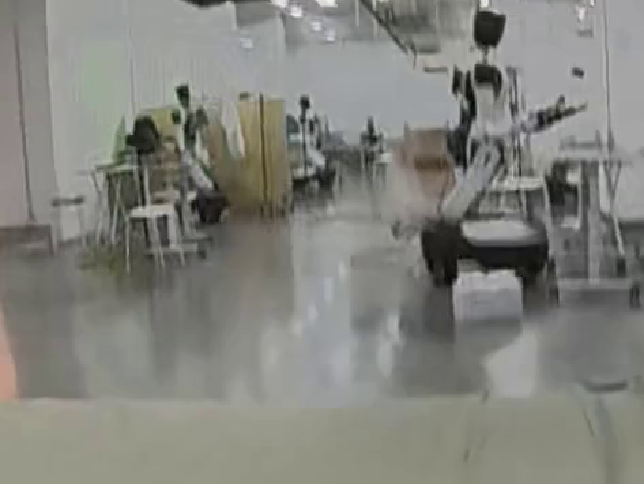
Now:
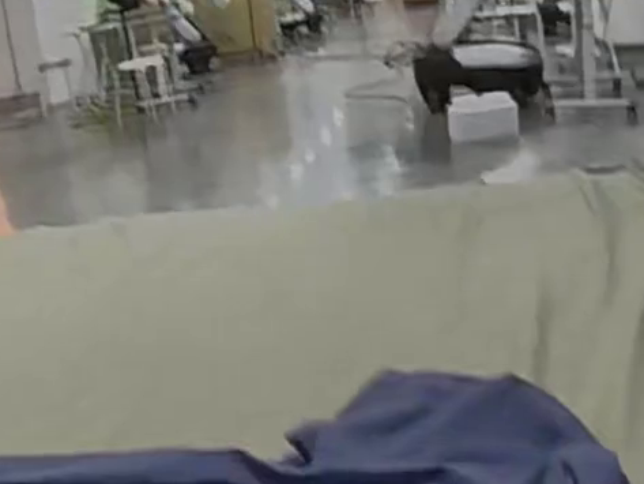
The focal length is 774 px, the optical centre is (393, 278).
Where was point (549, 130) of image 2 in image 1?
[552, 311]
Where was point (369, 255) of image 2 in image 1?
[374, 473]
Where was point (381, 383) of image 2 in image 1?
out of view
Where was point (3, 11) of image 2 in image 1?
[22, 139]
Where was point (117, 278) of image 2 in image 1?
[124, 472]
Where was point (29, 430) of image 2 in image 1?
out of view
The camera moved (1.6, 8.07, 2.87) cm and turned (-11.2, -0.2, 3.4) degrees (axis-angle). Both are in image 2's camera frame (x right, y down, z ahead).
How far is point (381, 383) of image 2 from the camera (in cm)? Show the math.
Same point in image 1: out of view, so can't triangulate
Depth by eye ≈ 55.3 cm
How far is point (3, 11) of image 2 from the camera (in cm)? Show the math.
Same point in image 1: (22, 139)
Lens distortion: too large to triangulate
Depth by eye ≈ 631.4 cm
